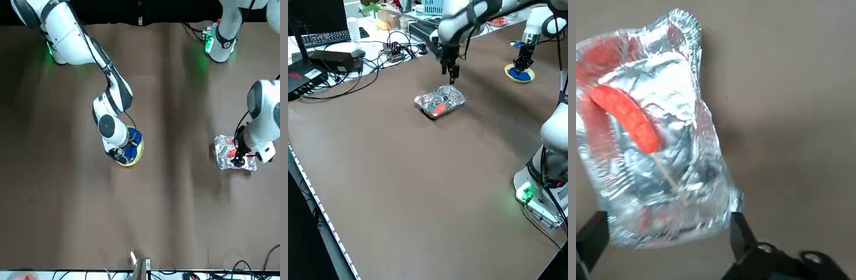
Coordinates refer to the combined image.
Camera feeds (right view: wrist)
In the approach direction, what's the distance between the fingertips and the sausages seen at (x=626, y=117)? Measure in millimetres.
about 109mm

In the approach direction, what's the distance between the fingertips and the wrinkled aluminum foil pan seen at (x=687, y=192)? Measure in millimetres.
about 115mm

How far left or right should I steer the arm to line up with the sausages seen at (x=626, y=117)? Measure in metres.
0.057m left

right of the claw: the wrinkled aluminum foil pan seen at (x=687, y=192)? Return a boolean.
true

